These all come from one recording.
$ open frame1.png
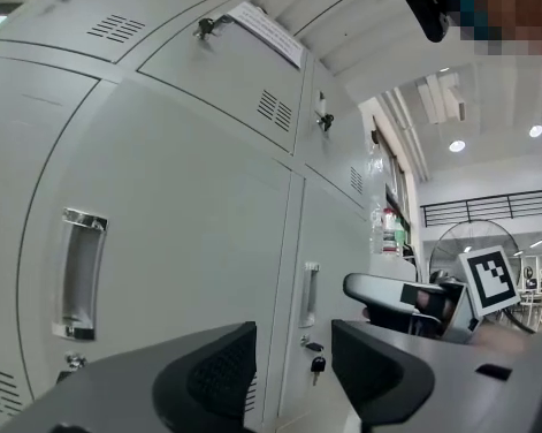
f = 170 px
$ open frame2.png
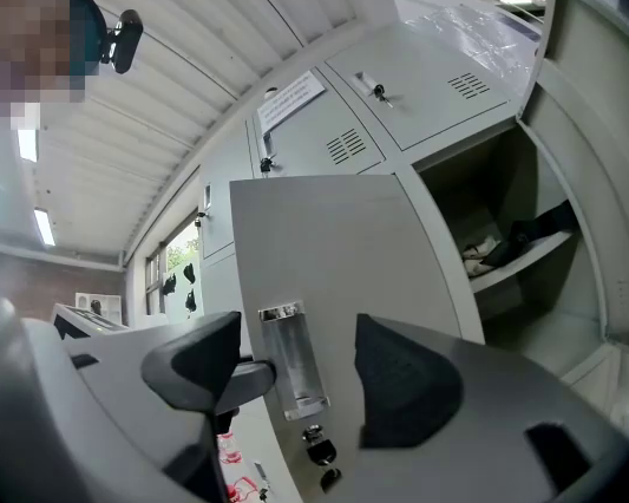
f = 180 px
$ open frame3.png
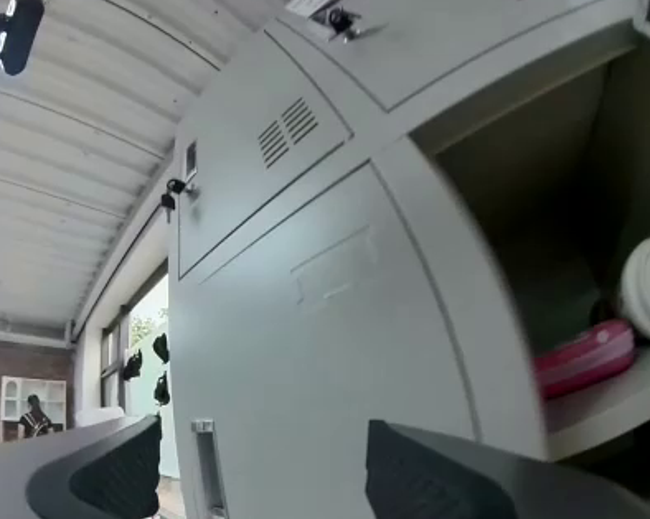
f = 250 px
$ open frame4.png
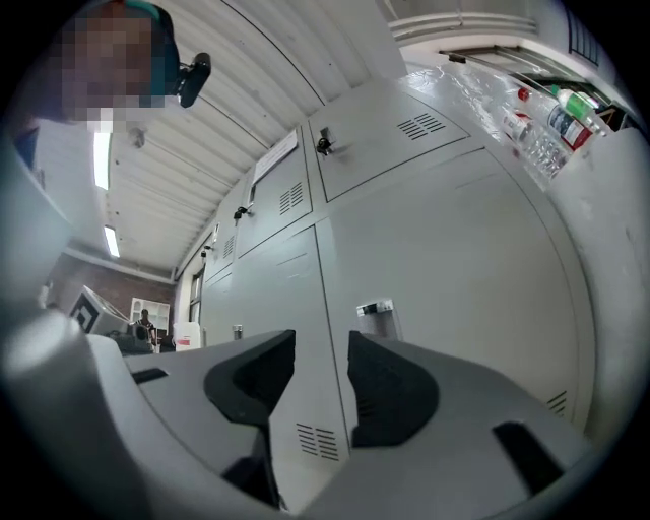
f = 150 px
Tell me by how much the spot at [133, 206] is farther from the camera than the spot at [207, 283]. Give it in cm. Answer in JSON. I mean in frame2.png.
{"result_cm": 134}
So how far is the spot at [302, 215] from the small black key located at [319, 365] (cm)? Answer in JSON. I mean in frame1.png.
{"result_cm": 25}
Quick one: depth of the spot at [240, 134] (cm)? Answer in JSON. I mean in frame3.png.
{"result_cm": 31}
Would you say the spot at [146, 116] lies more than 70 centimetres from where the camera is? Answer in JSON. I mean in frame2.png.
{"result": true}
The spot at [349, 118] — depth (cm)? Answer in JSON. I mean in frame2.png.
{"result_cm": 31}
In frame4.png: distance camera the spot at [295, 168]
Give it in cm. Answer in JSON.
{"result_cm": 34}
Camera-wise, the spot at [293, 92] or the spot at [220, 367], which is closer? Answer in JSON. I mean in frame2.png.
{"result": "spot at [220, 367]"}
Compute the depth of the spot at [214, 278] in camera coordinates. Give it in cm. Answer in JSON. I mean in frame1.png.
{"result_cm": 18}
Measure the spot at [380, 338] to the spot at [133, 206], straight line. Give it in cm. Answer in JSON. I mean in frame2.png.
{"result_cm": 327}
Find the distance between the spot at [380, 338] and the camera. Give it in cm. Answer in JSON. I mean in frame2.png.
{"result_cm": 8}
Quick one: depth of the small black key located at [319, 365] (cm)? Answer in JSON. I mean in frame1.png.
{"result_cm": 21}
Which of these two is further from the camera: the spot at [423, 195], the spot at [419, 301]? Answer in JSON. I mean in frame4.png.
{"result": "spot at [423, 195]"}
